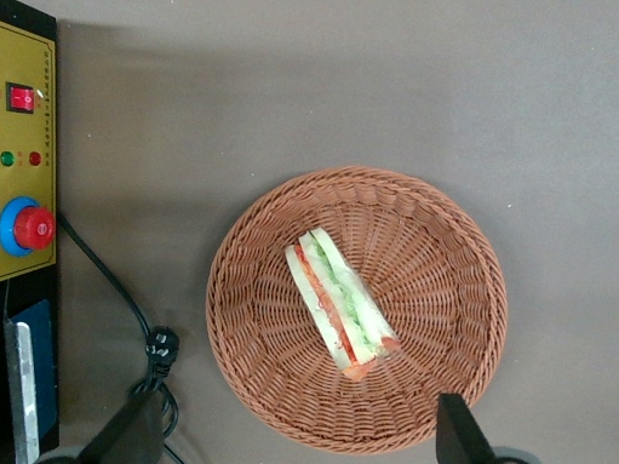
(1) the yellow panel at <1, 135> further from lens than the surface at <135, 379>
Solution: No.
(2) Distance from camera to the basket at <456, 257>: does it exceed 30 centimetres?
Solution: Yes.
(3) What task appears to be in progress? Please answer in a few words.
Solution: Picking or placing a sandwich
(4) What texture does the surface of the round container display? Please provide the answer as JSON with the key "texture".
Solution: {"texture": "woven"}
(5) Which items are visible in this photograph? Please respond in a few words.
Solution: Basket, sandwich, control panel, black cable, gripper fingers
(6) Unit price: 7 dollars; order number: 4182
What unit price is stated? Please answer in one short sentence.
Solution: The stated unit price is 7 dollars.
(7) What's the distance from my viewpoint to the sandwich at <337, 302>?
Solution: About 41.5 centimetres.
